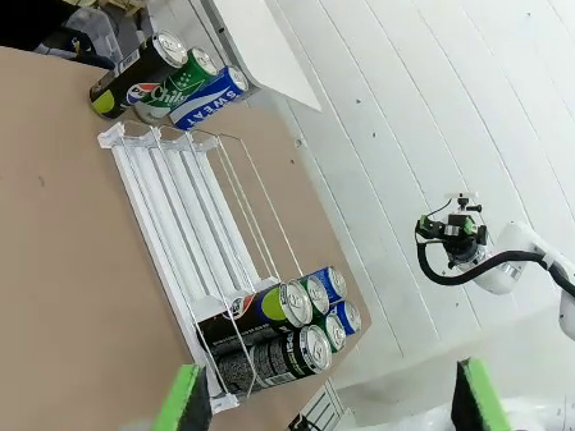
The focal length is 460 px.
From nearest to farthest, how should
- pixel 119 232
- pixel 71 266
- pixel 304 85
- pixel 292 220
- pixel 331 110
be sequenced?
pixel 71 266 < pixel 119 232 < pixel 292 220 < pixel 304 85 < pixel 331 110

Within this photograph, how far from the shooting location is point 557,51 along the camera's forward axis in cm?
163.6

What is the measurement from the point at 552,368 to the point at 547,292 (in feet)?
1.116

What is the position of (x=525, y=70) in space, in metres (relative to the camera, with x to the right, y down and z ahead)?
(0.996, -0.603, 1.701)

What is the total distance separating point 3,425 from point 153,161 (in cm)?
41.6

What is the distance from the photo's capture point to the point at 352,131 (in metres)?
2.023

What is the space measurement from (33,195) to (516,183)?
178.2cm

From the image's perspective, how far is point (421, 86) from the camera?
1.889 m

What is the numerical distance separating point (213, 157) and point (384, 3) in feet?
5.023

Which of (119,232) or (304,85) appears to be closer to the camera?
(119,232)

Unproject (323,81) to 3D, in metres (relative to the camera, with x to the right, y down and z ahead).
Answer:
(0.167, -0.615, 2.068)

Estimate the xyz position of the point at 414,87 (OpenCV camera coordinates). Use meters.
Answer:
(0.547, -0.550, 1.901)

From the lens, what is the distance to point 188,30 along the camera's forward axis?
95.45 inches

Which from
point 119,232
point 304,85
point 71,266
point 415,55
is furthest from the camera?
point 415,55

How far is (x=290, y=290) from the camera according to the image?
50.3 cm

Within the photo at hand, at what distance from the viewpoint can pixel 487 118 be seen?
1.782 metres

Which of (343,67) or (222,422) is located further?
(343,67)

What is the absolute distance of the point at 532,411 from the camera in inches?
29.69

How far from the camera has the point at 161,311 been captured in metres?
0.529

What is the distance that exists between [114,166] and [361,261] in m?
1.599

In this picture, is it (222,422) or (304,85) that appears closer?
(222,422)

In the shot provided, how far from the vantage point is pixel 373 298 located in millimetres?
2027

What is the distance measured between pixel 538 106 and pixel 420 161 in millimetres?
564
